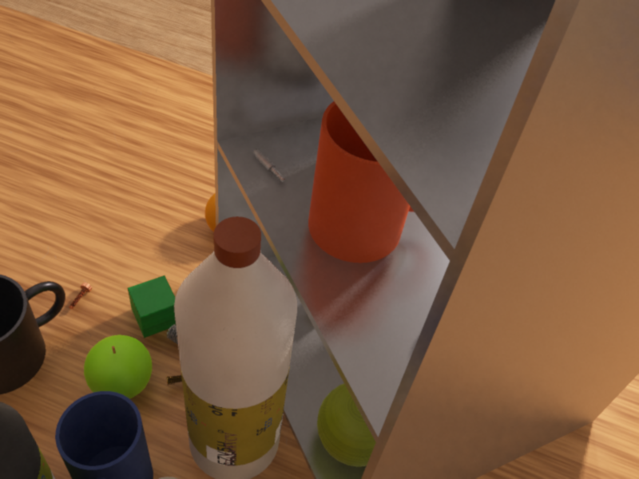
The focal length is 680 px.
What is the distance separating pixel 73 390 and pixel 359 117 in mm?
474

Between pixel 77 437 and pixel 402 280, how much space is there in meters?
0.311

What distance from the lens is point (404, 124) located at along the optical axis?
35.4 centimetres

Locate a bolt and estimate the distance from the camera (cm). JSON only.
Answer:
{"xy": [85, 289], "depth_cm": 75.0}

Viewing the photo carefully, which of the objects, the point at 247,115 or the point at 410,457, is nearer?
the point at 410,457

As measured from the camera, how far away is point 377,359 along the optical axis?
497mm

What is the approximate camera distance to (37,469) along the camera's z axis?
0.476 metres

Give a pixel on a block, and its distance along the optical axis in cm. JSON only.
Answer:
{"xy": [152, 306], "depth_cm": 70.6}

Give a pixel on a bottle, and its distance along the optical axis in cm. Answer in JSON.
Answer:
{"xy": [235, 353], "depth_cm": 46.1}

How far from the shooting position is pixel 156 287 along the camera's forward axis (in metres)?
0.721

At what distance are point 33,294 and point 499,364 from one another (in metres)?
0.459

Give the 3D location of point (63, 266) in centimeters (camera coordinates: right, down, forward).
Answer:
(-29.2, 3.1, 77.6)

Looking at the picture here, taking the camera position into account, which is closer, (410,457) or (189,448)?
(410,457)

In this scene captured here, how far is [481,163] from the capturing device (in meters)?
0.341

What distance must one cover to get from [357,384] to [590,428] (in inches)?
14.14

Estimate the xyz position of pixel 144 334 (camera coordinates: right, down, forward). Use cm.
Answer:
(-18.6, 10.2, 72.3)

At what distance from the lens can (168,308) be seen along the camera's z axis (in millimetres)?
709

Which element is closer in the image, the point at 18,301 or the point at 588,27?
the point at 588,27

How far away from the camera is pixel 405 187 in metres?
0.328

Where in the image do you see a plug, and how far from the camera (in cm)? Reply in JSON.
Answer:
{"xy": [267, 164], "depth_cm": 60.5}

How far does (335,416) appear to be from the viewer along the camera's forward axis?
0.615 m
